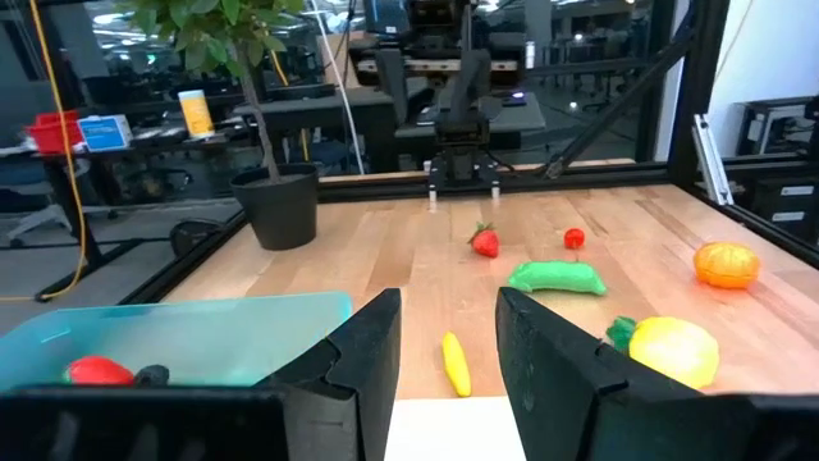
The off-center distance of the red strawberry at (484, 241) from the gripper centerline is eight centimetres to the right.
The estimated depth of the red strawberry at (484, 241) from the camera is fifty-one centimetres.
